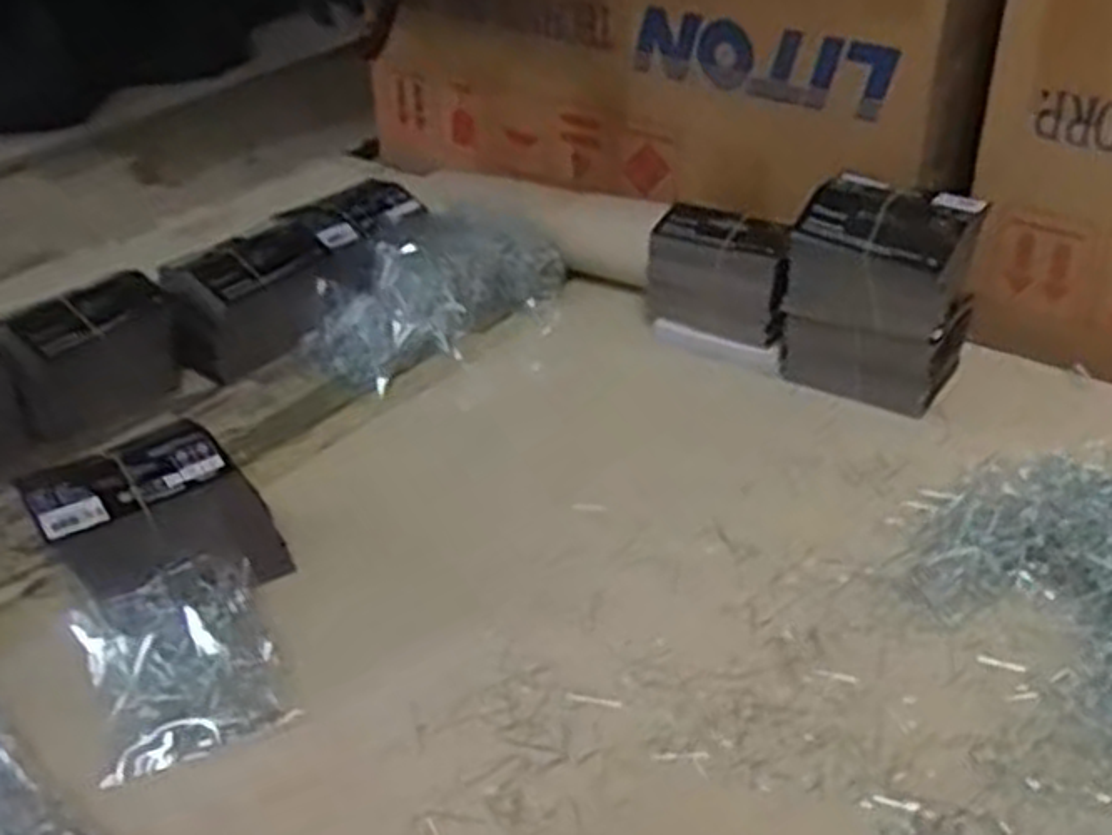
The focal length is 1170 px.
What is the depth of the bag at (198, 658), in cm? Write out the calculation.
Edges: (101, 780), (299, 712)
Physical size: about 10.5 cm
Apparent size = sqrt((299 - 101)^2 + (780 - 712)^2) = 209 px
Depth = focal length * physical size / apparent size = 1170 * 10.5 / 209 = 58.8 cm
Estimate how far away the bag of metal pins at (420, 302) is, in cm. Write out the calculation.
Edges: (318, 364), (545, 238)
Physical size: about 19.8 cm
Apparent size = sqrt((545 - 318)^2 + (364 - 238)^2) = 260 px
Depth = focal length * physical size / apparent size = 1170 * 19.8 / 260 = 89.1 cm
